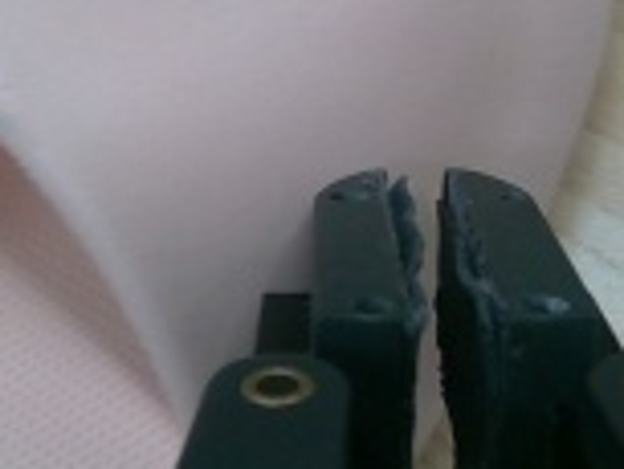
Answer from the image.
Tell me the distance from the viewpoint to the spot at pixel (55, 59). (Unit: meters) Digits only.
0.081
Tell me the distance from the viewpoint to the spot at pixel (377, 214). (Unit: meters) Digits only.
0.090
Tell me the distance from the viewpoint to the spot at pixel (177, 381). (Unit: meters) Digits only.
0.089
